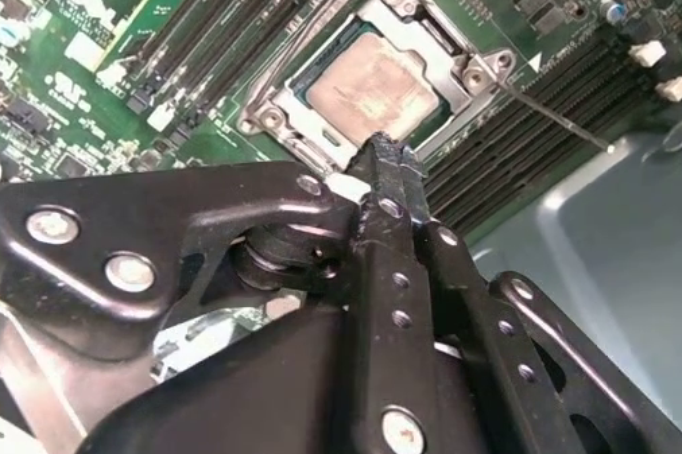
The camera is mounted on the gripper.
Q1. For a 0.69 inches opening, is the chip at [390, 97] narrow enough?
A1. No.

